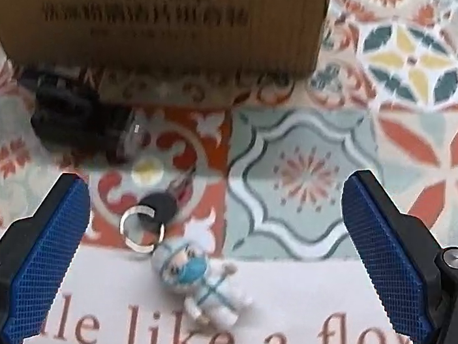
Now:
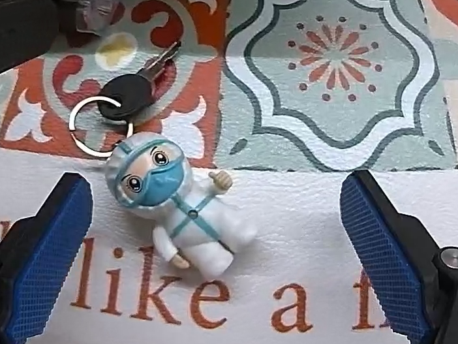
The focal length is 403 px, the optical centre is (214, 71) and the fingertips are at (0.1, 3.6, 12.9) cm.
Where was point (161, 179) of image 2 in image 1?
[193, 267]
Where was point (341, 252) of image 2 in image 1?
[309, 313]
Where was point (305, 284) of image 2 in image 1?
[285, 333]
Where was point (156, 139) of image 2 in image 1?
[186, 240]
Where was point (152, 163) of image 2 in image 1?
[186, 257]
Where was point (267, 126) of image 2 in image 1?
[259, 229]
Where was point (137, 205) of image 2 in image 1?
[176, 284]
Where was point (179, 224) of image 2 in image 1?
[203, 296]
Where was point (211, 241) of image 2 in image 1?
[223, 306]
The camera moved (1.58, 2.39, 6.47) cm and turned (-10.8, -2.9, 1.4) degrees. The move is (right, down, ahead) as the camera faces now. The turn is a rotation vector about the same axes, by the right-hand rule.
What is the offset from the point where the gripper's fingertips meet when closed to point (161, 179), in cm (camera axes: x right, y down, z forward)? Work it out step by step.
In image 1: (193, 267)
Lens distortion: large, but it has little effect on this depth
With the camera's turn undone = (193, 267) rotated by (10.8, 2.9, -1.4) degrees = (218, 180)
Parallax in x = 218 - 161 = 57 px
Pixels from centre = 218 - 214 = 4 px
Depth = (focal length * move right - pixels from centre * move ahead) / parallax = (403 * 1.58 - 4 * 6.47) / 57 = (636.74 - 25.88) / 57 = 610.86 / 57 = 10.7 cm
Right of the camera = (x - centre x) * depth / focal length = (161 - 214) * 10.7 / 403 = -1.4 cm
Down from the camera = (y - centre y) * depth / focal length = (179 - 71) * 10.7 / 403 = 2.9 cm
Offset = (right, down, depth) - fingertips = (-1.4, 2.9, 10.7) - (0.1, 3.6, 12.9) = (-1.5, -0.7, -2.2) cm
Would closing now pinch that exact spot? maybe
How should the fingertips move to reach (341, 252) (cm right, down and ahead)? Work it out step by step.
In image 1: (309, 313)
Lens distortion: too large to triangulate
Depth ~ 11.6 cm
Right of the camera ~ 4.1 cm
Down from the camera ~ 5.9 cm
Offset = (right, down, depth) - fingertips = (4.1, 5.9, 11.6) - (0.1, 3.6, 12.9) = (4.0, 2.3, -1.3) cm
Would closing now pinch that exact spot? maybe
